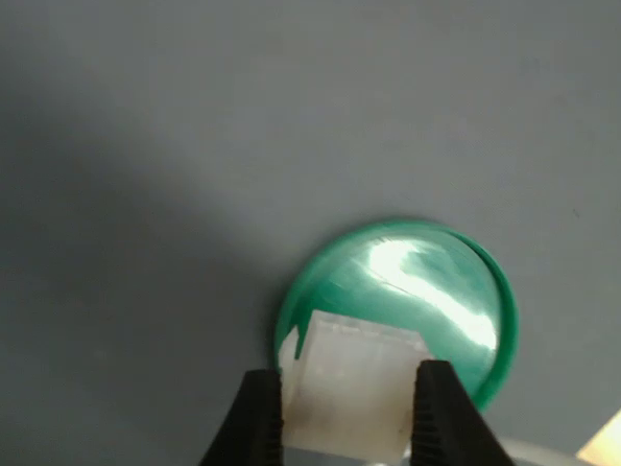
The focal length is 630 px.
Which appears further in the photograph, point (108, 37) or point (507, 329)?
point (507, 329)

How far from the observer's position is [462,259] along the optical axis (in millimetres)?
227

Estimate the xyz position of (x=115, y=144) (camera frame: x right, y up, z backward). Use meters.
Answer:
(-0.063, 0.029, -0.207)

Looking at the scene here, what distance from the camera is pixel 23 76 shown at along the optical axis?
0.658 feet

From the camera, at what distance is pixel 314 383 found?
0.120 metres

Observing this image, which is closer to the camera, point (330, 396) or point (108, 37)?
point (330, 396)

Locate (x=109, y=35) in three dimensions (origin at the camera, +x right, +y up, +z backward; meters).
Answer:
(-0.063, 0.062, -0.202)

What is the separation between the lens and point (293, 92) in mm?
212

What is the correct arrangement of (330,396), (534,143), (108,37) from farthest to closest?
1. (534,143)
2. (108,37)
3. (330,396)

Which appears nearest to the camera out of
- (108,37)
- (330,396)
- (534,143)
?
(330,396)

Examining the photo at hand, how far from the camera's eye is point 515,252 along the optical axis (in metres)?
0.231

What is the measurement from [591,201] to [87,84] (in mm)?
178

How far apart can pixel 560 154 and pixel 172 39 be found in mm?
139

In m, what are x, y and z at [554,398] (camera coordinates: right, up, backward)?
(0.093, -0.063, -0.243)

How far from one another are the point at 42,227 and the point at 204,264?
0.053 m

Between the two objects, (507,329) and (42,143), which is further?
(507,329)

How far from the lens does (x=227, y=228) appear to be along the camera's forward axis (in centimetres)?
21.7

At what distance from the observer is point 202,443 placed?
0.751 ft

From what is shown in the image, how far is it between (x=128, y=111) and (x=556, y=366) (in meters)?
0.180

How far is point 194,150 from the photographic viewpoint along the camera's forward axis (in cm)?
21.1

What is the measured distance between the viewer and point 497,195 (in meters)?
0.227

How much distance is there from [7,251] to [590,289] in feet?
0.673

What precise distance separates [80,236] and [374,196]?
9.9 cm
